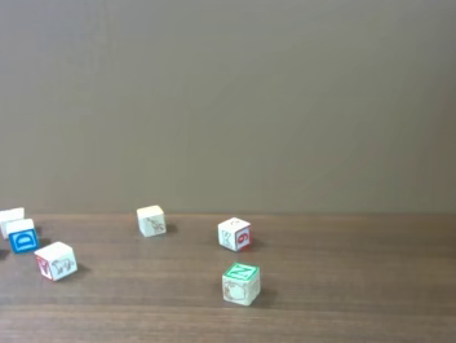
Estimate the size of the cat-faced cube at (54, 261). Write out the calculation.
Real size ≈ 3.8 cm
Opposite edges: (40, 268), (73, 253)
Size in pixels = √((73 − 40)² + (268 − 253)²) = 36 px
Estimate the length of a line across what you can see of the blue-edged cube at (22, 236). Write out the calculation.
Real size ≈ 4.1 cm
Opposite edges: (18, 220), (26, 251)
Size in pixels = √((26 − 18)² + (251 − 220)²) = 32 px
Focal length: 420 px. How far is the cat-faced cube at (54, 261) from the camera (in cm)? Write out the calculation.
Distance from the camera = focal length × real size ÷ size in pixels = 420 × 3.8 ÷ 36 = 44.3 cm
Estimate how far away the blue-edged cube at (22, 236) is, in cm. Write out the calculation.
Distance from the camera = focal length × real size ÷ size in pixels = 420 × 4.1 ÷ 32 = 53.8 cm
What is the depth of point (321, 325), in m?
0.398
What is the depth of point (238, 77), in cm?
55.4
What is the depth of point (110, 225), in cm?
59.1
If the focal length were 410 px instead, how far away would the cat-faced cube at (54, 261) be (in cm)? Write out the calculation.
Distance from the camera = focal length × real size ÷ size in pixels = 410 × 3.8 ÷ 36 = 43.3 cm
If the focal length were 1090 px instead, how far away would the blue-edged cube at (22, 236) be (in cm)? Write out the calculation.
Distance from the camera = focal length × real size ÷ size in pixels = 1090 × 4.1 ÷ 32 = 139.7 cm
